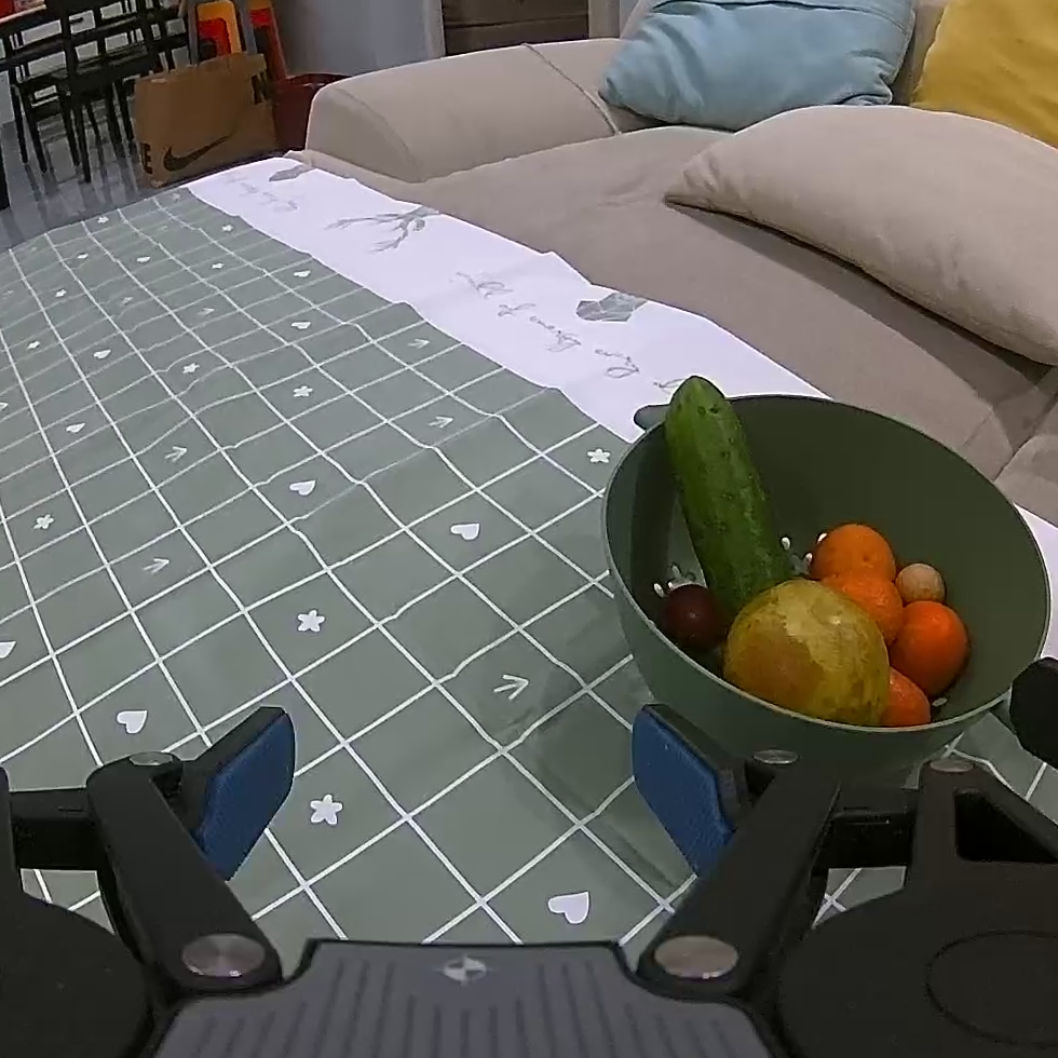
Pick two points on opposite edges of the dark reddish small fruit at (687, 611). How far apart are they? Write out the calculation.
Actual size ≈ 3.1 cm
Edge pixels: (676, 587), (707, 650)
Size in pixels = √((707 - 676)² + (650 - 587)²) = 70 px
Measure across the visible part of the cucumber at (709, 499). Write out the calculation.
Actual size ≈ 3.6 cm
Edge pixels: (682, 509), (760, 482)
Size in pixels = √((760 - 682)² + (509 - 482)²) = 83 px
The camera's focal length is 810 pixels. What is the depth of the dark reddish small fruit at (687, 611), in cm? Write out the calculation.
Distance = focal length · actual size / size in pixels = 810 · 3.1 / 70 = 35.9 cm
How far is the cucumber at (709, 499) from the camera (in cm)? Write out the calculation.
Distance = focal length · actual size / size in pixels = 810 · 3.6 / 83 = 35.1 cm
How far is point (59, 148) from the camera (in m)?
3.11
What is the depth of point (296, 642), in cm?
38.3
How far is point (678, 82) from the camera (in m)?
1.00
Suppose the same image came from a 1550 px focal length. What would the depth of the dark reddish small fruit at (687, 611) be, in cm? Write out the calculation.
Distance = focal length · actual size / size in pixels = 1550 · 3.1 / 70 = 68.6 cm
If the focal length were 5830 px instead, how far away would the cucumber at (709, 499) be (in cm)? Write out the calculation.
Distance = focal length · actual size / size in pixels = 5830 · 3.6 / 83 = 252.9 cm
